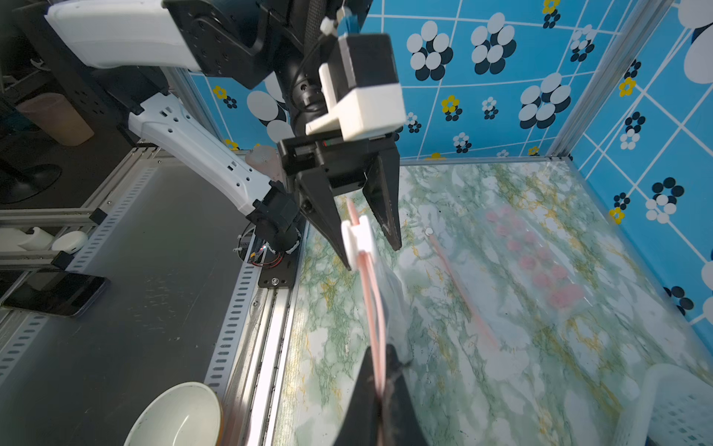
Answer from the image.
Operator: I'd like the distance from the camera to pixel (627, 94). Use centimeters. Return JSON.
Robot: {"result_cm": 55.9}
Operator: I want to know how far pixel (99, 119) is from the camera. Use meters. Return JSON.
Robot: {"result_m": 0.326}
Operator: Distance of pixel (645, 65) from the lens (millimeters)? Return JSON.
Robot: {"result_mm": 522}
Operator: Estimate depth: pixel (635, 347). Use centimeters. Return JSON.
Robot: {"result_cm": 43.4}
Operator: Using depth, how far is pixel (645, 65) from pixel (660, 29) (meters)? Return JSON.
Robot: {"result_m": 0.058}
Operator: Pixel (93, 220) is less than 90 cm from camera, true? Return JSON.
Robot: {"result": true}
